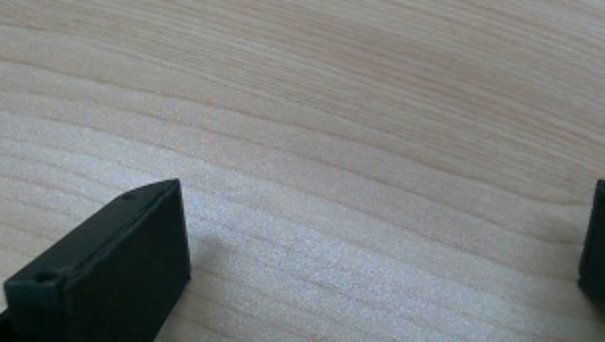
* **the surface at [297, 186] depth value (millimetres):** 109
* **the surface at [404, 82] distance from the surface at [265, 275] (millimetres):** 65
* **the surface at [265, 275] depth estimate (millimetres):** 100
